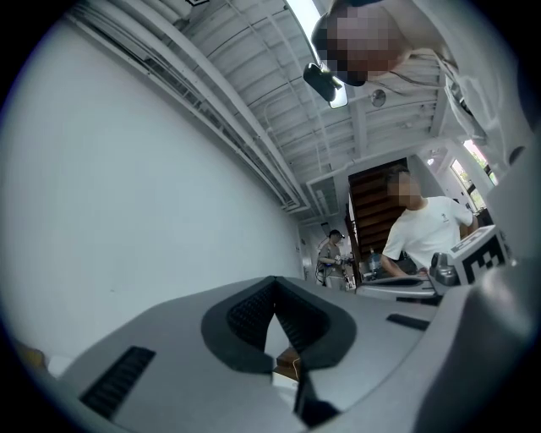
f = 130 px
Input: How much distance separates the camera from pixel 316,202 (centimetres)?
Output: 244.9 centimetres, roughly.
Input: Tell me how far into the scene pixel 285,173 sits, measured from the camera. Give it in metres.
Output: Roughly 1.779 metres.
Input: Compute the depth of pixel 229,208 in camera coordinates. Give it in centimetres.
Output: Around 120.0 centimetres.
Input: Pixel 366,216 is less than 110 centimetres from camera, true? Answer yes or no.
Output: no
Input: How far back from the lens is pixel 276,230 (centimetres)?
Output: Close to 198.6 centimetres.
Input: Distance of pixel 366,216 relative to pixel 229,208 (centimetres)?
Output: Roughly 264.7 centimetres.
